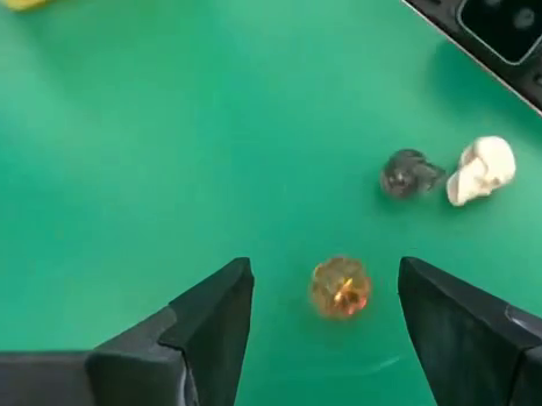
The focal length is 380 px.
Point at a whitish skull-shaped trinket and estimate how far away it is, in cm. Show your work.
Pixel: (483, 170)
Opposite edges: (445, 187), (512, 150)
Span in the image = √((512 - 445)² + (187 - 150)²) = 77 px
Actual span ≈ 3.2 cm
Distance from the camera = focal length · actual span / span in the image = 380 · 3.2 / 77 = 15.8 cm
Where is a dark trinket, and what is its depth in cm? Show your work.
Pixel: (409, 173)
Opposite edges: (387, 161), (427, 191)
Span in the image = √((427 - 387)² + (191 - 161)²) = 50 px
Actual span ≈ 2.1 cm
Distance from the camera = focal length · actual span / span in the image = 380 · 2.1 / 50 = 16.0 cm
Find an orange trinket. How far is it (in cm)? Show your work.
Pixel: (339, 287)
Opposite edges: (341, 257), (341, 319)
Span in the image = 319 - 257 = 62 px
Actual span ≈ 2.4 cm
Distance from the camera = focal length · actual span / span in the image = 380 · 2.4 / 62 = 14.7 cm
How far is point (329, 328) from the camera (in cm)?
14.4
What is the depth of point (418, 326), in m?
0.09
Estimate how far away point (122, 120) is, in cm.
19.0
